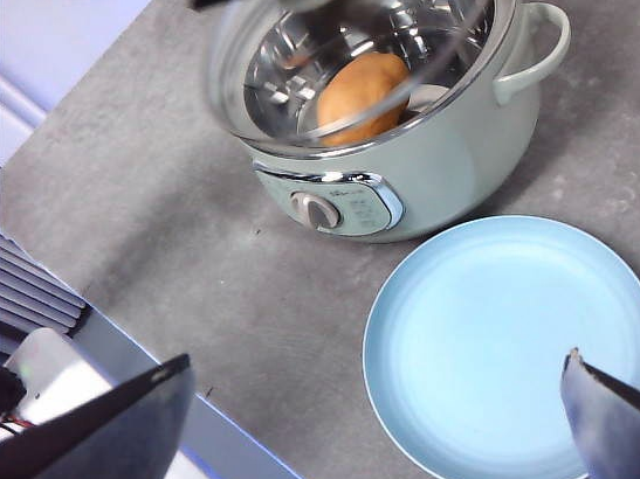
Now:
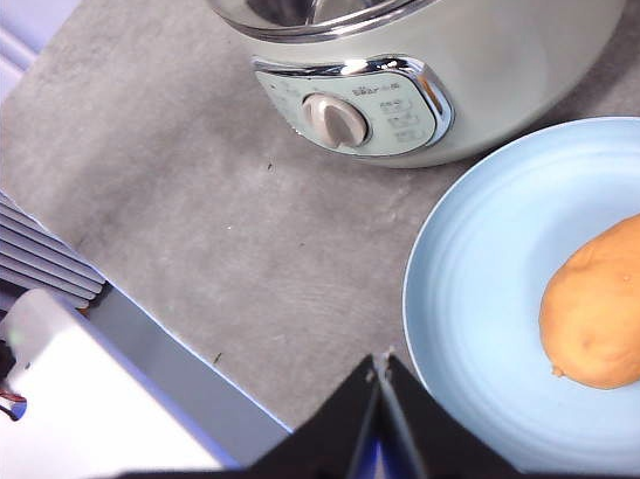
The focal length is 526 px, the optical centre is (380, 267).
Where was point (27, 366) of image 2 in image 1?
[37, 396]
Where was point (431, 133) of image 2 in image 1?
[387, 223]
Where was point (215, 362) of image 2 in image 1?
[207, 396]
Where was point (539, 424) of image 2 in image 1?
[462, 445]
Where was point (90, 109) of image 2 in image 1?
[97, 169]
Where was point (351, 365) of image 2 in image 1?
[321, 399]
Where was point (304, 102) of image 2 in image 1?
[292, 196]
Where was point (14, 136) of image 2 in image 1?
[23, 188]
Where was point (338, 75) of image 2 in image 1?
[319, 181]
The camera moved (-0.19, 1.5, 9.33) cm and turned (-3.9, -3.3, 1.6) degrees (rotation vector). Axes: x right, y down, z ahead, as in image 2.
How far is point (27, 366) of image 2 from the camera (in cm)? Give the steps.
Same point in image 1: (37, 396)
Lens distortion: small
With the camera's turn undone = (37, 396) rotated by (3.9, 3.3, -1.6) degrees = (86, 363)
Disparity in x = 86 − 27 = 59 px
Pixels from centre = 86 − 380 = -294 px
Depth = (focal length × move right − pixels from centre × move ahead) / disparity = (526 × (-0.19) − (-294) × 9.33) / 59 = (-99.94 − (-2743.02)) / 59 = 2643.08 / 59 = 44.8 cm
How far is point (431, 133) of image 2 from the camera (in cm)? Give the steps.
Same point in image 1: (387, 223)
Lens distortion: small
With the camera's turn undone = (387, 223) rotated by (3.9, 3.3, -1.6) degrees = (416, 186)
Disparity in y = 186 − 133 = 53 px
Pixels from centre = 186 − 267 = -81 px
Depth = (focal length × move down − pixels from centre × move ahead) / disparity = (526 × 1.5 − (-81) × 9.33) / 53 = (789 − (-755.73)) / 53 = 1544.73 / 53 = 29.1 cm
